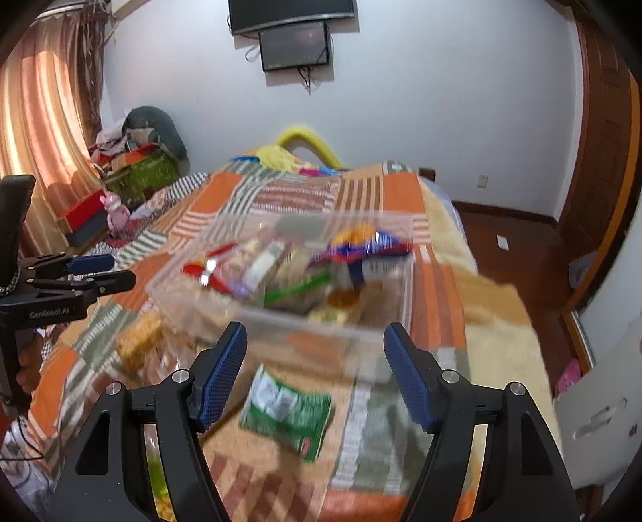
(1) Quick check: how far is the green packet at (289, 409) from the pink toy at (116, 209)?
Solution: 119.6 cm
(2) Can you measure the golden snack pack at (140, 341) to the blue biscuit packet at (361, 245)?
Solution: 24.8 cm
(3) The green packet at (289, 409): less than 26 cm from camera?
Solution: Yes
(4) How do the blue biscuit packet at (361, 245) and the golden snack pack at (140, 341) compare, which is closer to the camera?
Solution: The blue biscuit packet
(5) Distance from camera: which is greater, the spot at pixel (228, 181) or the pink toy at (116, 209)?
Solution: The pink toy at (116, 209)
(6) From the camera's point of view, is the spot at pixel (473, 317) or the spot at pixel (478, 190) farther away?
Solution: The spot at pixel (478, 190)
(7) which is nearer, the spot at pixel (188, 329) or the spot at pixel (318, 451)
Solution: The spot at pixel (318, 451)
